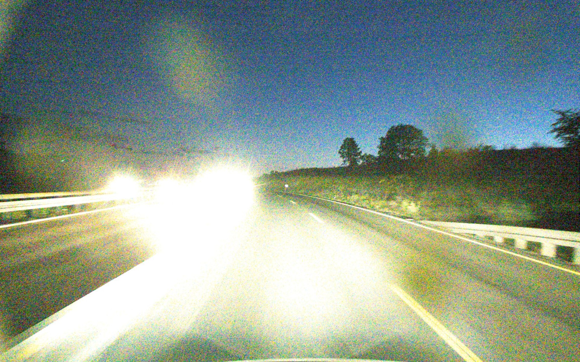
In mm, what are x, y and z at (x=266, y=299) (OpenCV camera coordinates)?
(-378, 1550, 6527)

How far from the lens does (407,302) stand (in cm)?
639

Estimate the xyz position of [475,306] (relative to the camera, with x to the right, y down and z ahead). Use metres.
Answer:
(2.34, 1.58, 6.32)

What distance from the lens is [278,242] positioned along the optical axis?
42.4 ft

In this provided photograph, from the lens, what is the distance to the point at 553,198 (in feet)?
79.0

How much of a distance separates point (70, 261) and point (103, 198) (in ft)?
52.2

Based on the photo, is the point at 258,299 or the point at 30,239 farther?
the point at 30,239

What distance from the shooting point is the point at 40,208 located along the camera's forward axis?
17.5 metres

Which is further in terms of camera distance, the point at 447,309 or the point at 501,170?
the point at 501,170

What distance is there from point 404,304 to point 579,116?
66633mm

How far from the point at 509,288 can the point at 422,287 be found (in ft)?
4.46

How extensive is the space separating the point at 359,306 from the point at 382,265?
11.6 feet

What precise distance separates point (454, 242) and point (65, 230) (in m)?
11.6

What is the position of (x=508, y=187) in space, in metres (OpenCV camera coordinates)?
(13.22, 0.57, 30.10)

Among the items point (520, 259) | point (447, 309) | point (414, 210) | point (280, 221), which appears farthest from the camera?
point (414, 210)

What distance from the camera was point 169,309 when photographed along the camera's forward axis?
233 inches

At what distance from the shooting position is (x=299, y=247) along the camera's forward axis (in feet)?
39.4

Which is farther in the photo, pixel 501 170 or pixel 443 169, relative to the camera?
pixel 443 169

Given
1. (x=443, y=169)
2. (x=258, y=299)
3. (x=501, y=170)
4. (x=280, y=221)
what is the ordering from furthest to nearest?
(x=443, y=169) → (x=501, y=170) → (x=280, y=221) → (x=258, y=299)

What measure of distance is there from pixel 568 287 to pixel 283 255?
17.8 feet

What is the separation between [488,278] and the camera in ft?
27.5

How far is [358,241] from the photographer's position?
13409 mm

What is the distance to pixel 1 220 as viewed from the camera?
17278mm
